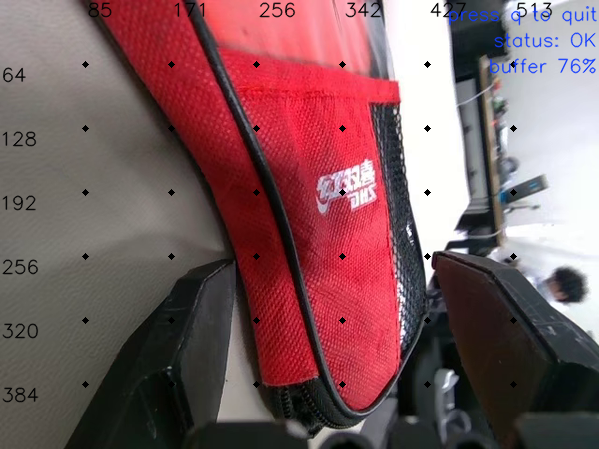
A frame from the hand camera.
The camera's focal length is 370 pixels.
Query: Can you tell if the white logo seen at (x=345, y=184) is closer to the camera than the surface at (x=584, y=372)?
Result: no
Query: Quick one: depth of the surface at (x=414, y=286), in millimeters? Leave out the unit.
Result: 198
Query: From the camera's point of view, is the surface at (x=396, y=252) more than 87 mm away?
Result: yes
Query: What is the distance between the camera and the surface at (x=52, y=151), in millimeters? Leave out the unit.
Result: 70
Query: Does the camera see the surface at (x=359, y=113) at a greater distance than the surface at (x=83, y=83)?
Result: yes
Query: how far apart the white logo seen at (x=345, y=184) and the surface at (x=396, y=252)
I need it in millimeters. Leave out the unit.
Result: 60
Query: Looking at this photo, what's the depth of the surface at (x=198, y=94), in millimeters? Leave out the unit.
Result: 82
